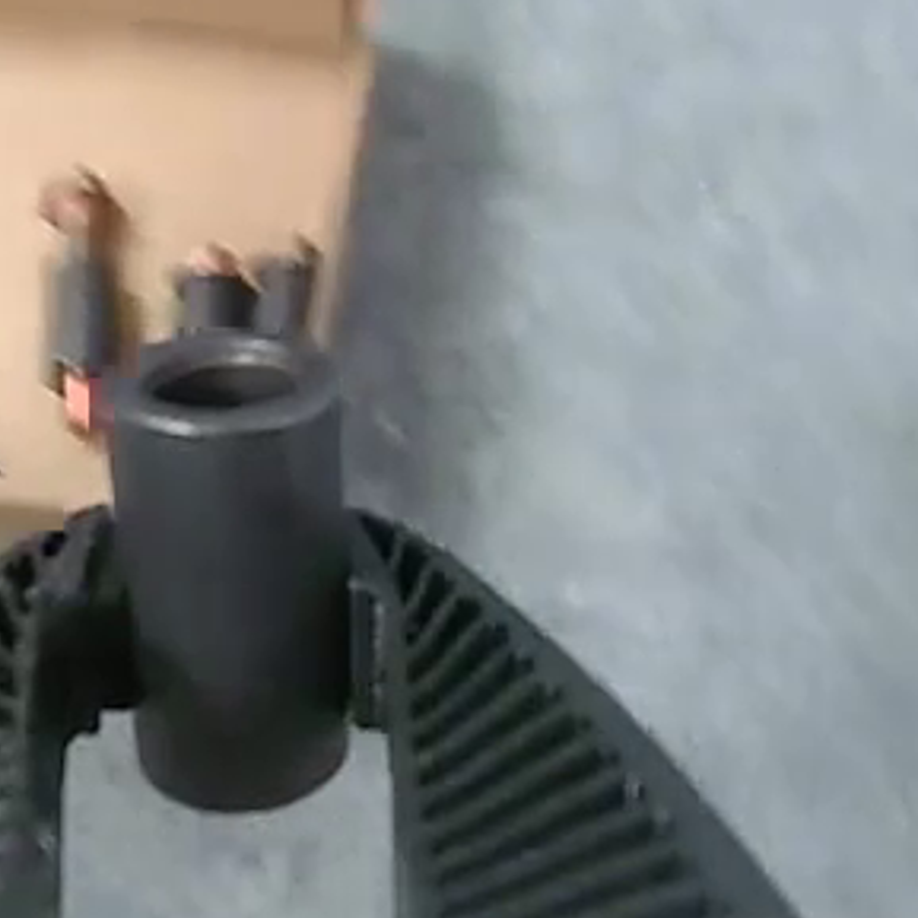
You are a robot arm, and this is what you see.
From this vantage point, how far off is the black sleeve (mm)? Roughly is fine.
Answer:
120 mm
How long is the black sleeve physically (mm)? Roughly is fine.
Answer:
44 mm
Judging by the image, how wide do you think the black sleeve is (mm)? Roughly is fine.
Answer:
20 mm
